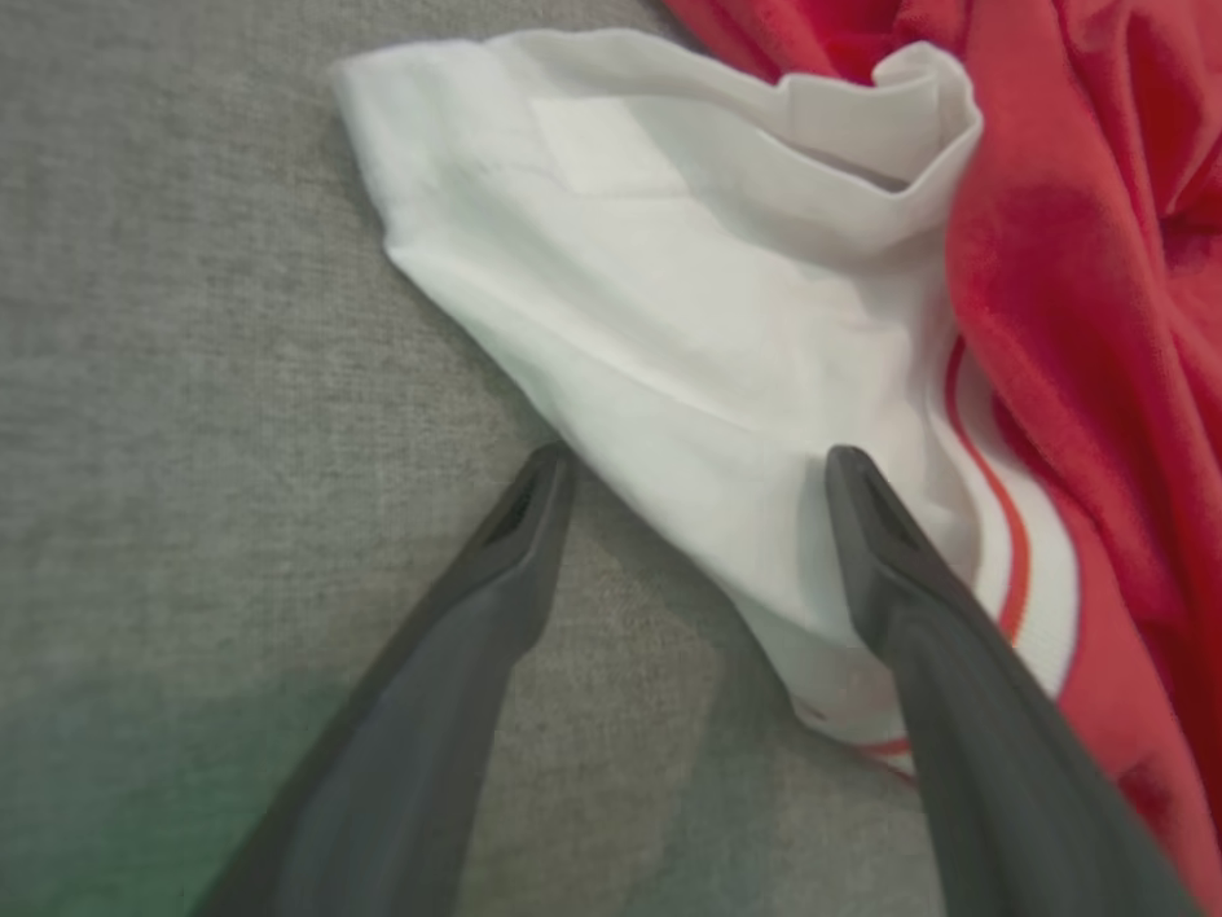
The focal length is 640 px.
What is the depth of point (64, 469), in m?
0.067
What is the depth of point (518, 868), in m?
0.083
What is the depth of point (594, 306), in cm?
9.8
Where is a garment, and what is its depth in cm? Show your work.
Pixel: (666, 222)
Edge pixels: (644, 35), (785, 681)
Size in pixels = sqrt((785 - 644)^2 + (681 - 35)^2) = 661 px
Actual size: about 11.1 cm
Depth = focal length * actual size / size in pixels = 640 * 11.1 / 661 = 10.7 cm
